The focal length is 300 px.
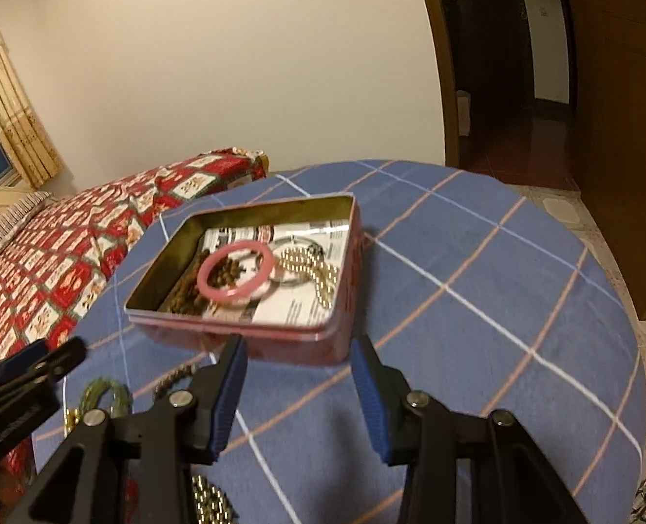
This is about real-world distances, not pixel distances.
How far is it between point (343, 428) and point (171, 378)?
14.7cm

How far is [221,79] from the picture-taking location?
1.261 m

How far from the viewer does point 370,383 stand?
0.276ft

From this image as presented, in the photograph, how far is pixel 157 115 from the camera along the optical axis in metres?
1.479

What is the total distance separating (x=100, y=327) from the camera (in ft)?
0.891

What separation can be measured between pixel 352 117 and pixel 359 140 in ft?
0.399

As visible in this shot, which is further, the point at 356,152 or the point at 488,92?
the point at 488,92

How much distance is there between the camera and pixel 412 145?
1308mm

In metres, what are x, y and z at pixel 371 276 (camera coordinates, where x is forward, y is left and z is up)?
(0.255, -0.042, -0.012)

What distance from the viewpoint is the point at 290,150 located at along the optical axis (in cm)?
149.4

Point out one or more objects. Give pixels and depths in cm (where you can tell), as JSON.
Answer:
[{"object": "blue checked tablecloth", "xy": [472, 304], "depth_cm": 20.7}, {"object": "pink bangle", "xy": [237, 275]}, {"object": "tin", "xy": [340, 324], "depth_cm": 18.7}, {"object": "pale bead chain", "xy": [324, 277]}]

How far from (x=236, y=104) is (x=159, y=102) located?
0.547m

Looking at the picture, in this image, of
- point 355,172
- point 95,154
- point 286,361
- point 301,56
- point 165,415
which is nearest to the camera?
point 165,415

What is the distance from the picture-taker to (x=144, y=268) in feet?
1.093

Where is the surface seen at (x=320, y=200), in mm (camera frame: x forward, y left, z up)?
(284, 2, 60)

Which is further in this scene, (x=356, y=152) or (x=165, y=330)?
(x=356, y=152)

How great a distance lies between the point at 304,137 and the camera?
1423 mm

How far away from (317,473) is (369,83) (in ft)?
4.496
